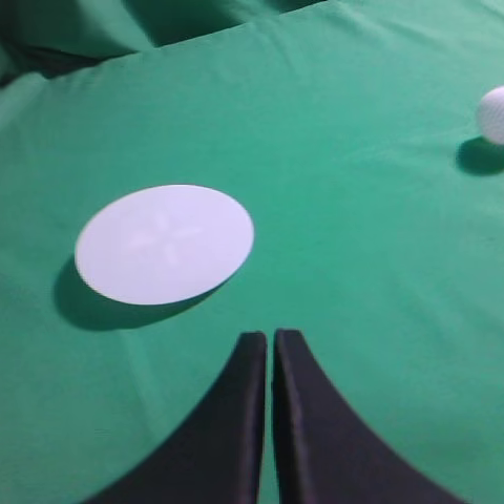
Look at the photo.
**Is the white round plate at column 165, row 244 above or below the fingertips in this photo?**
above

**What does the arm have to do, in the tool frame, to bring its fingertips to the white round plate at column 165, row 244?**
6.9 centimetres to the left; 5.7 centimetres down; 21.8 centimetres forward

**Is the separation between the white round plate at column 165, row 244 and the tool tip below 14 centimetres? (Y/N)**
N

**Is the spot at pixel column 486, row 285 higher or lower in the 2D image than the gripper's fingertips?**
higher

